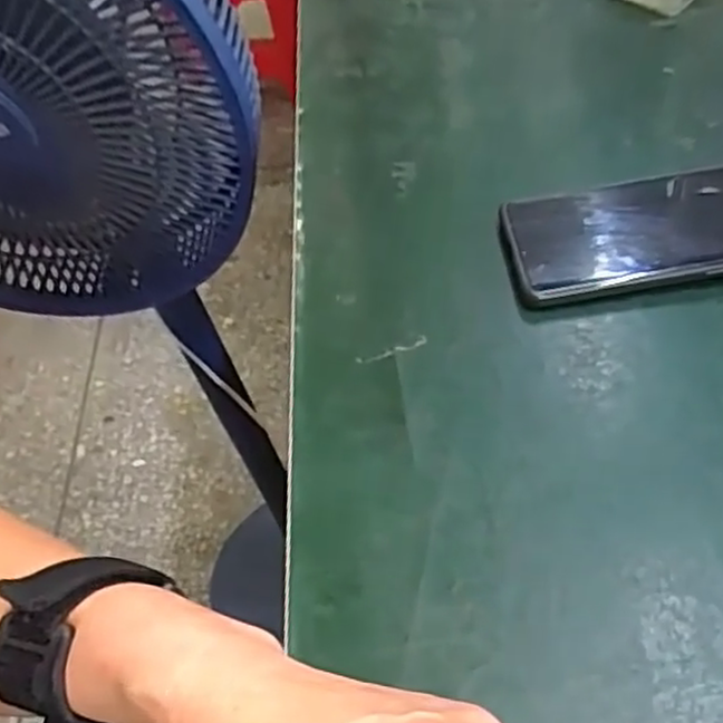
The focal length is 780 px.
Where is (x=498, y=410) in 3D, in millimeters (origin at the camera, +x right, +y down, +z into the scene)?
(60, 22, 334)

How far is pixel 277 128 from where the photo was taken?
5.977 feet

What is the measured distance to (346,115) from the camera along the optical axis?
517mm

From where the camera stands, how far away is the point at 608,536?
277 millimetres

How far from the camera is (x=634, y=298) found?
0.361 m

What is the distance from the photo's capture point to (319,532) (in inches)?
11.90

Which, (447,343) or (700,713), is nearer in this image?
(700,713)

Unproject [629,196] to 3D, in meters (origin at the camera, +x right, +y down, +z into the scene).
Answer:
(0.140, -0.084, 0.403)

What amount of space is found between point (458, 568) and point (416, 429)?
7.2cm

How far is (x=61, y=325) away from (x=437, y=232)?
4.110 feet

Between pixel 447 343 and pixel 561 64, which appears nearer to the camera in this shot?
pixel 447 343

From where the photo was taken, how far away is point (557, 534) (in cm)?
28.3

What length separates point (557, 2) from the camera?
22.62 inches

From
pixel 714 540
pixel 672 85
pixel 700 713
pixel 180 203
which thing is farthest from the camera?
pixel 180 203

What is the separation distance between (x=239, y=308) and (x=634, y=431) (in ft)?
3.931

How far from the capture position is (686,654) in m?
0.241

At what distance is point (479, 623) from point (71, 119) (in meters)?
0.385

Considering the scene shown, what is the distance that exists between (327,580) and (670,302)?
0.672 feet

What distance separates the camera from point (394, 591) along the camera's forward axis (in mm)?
281

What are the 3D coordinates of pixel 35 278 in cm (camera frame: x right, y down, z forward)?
(-22.3, -5.2, 61.3)

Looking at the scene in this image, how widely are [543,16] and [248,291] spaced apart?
96.5cm

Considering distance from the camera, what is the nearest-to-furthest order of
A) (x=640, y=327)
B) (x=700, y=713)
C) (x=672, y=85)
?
(x=700, y=713), (x=640, y=327), (x=672, y=85)

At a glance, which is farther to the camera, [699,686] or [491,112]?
[491,112]
